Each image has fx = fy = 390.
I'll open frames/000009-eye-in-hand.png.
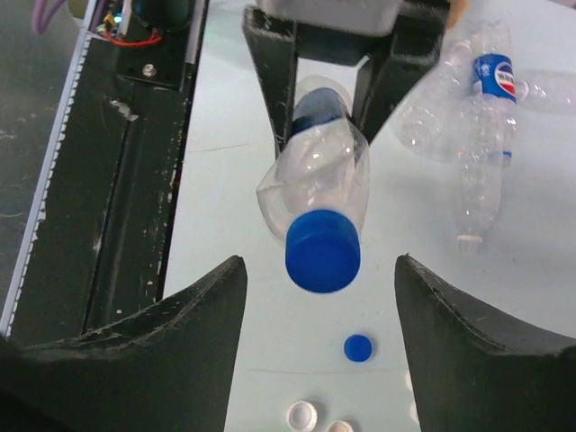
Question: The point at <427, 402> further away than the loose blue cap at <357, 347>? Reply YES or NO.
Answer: NO

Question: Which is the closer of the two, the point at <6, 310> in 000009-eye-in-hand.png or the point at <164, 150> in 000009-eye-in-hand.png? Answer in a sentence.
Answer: The point at <6, 310> in 000009-eye-in-hand.png is closer to the camera.

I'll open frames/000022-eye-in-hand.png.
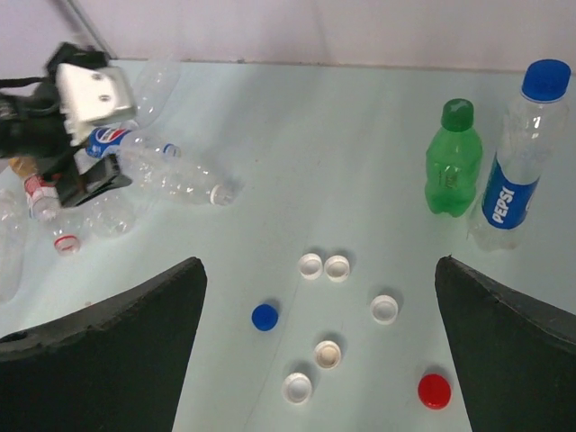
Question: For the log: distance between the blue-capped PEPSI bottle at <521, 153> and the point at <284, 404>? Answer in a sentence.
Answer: That's roughly 336 millimeters.

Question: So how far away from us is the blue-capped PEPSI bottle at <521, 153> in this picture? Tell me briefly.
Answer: Looks like 306 millimeters.

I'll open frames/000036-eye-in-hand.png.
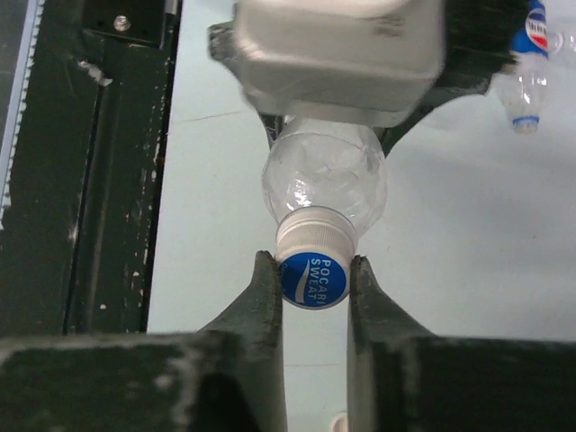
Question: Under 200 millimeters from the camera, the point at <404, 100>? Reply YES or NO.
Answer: YES

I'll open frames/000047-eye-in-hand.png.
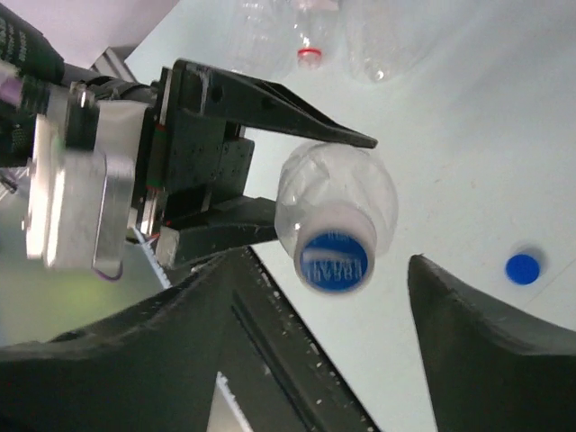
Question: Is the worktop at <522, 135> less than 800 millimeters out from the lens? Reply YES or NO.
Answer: YES

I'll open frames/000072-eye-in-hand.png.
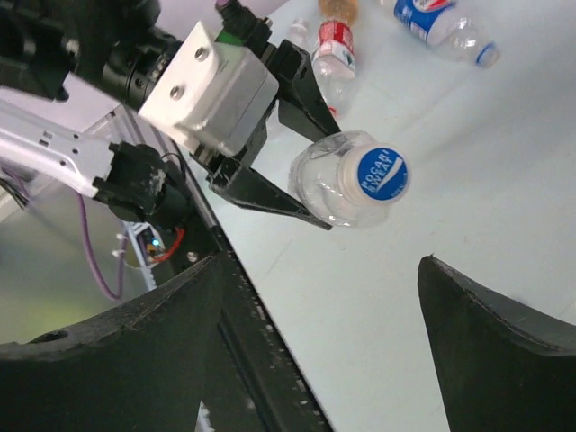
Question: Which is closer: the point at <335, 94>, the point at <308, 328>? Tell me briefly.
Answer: The point at <308, 328>, I think.

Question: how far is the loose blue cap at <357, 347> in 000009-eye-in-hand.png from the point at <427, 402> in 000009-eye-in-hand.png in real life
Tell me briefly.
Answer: Best guess: 350 millimeters.

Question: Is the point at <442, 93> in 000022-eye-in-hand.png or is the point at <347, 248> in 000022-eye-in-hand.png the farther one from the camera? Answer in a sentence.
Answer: The point at <442, 93> in 000022-eye-in-hand.png sits farther back.

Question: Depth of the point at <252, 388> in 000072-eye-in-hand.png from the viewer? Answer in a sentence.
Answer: The camera is 455 millimeters from the point at <252, 388> in 000072-eye-in-hand.png.

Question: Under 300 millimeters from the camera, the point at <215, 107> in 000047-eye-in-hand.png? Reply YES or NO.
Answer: YES

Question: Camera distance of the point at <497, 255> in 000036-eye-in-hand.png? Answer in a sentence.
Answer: Its depth is about 458 millimeters.

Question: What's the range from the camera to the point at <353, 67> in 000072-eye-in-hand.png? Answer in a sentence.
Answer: The camera is 574 millimeters from the point at <353, 67> in 000072-eye-in-hand.png.

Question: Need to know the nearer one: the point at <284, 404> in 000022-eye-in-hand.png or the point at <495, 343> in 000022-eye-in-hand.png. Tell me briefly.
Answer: Looks like the point at <495, 343> in 000022-eye-in-hand.png.

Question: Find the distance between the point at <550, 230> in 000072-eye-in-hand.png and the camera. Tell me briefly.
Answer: Around 399 millimeters.

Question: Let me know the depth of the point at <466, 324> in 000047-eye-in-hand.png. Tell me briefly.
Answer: Roughly 83 millimeters from the viewpoint.

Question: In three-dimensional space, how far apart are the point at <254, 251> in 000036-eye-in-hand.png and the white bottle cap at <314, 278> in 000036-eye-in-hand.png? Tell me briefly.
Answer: Approximately 273 millimeters.

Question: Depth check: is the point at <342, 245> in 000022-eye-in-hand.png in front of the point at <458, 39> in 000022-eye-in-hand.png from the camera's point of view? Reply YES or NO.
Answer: YES

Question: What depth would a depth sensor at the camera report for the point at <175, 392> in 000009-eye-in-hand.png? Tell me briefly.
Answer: 81 millimeters.

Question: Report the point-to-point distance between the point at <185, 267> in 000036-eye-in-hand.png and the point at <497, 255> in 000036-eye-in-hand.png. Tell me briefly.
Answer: About 365 millimeters apart.

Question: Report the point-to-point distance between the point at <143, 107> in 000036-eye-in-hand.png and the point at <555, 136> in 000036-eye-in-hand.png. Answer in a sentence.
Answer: I'd say 529 millimeters.

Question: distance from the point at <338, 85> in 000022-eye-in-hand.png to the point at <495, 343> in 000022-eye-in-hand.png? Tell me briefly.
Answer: About 654 millimeters.

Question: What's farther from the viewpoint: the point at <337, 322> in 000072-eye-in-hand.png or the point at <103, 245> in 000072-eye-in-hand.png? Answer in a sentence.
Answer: It would be the point at <103, 245> in 000072-eye-in-hand.png.

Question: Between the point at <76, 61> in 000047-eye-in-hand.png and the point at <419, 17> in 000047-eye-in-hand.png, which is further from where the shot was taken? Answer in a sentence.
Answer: I think the point at <76, 61> in 000047-eye-in-hand.png.

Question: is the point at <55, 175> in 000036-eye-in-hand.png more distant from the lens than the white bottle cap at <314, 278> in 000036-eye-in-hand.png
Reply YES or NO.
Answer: YES

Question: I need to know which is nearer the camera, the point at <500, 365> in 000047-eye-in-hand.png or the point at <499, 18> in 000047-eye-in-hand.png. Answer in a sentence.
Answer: I'd say the point at <500, 365> in 000047-eye-in-hand.png.

